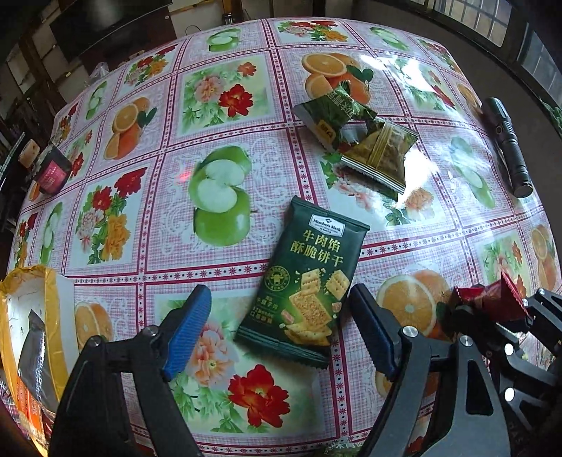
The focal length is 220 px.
Which one is closer up, the spot at pixel (x=116, y=336) or the spot at pixel (x=299, y=139)?
Answer: the spot at pixel (x=116, y=336)
i need the depth for the spot at pixel (x=341, y=252)
Answer: 117 mm
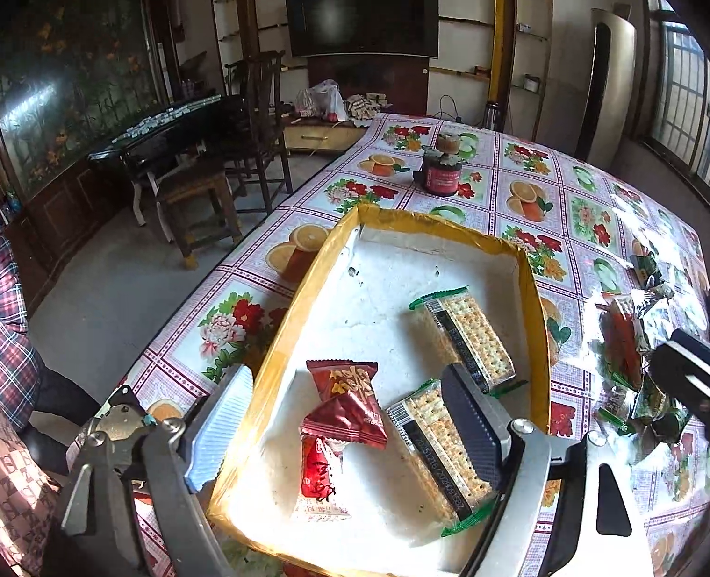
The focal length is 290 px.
Which one is closer up, the spot at pixel (x=311, y=171) or the spot at pixel (x=441, y=322)?
Answer: the spot at pixel (x=441, y=322)
i need the depth for the spot at pixel (x=153, y=320)
Answer: 1109 mm
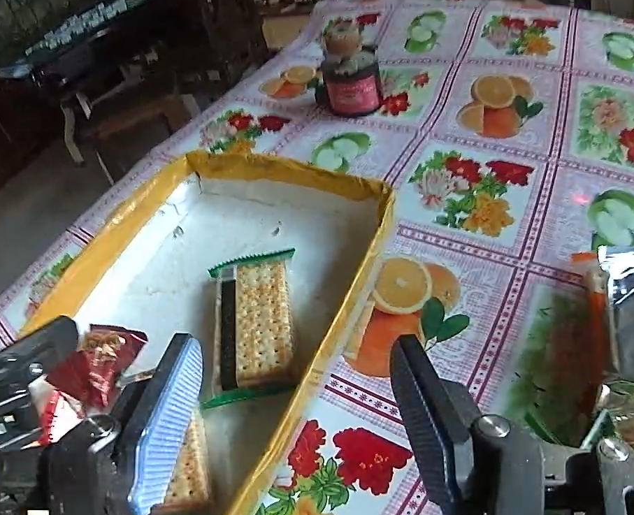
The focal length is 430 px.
Which one is closer up, the spot at pixel (x=12, y=299) or the spot at pixel (x=169, y=513)?
Answer: the spot at pixel (x=169, y=513)
i need the depth for the spot at pixel (x=292, y=490)
Answer: 195 mm
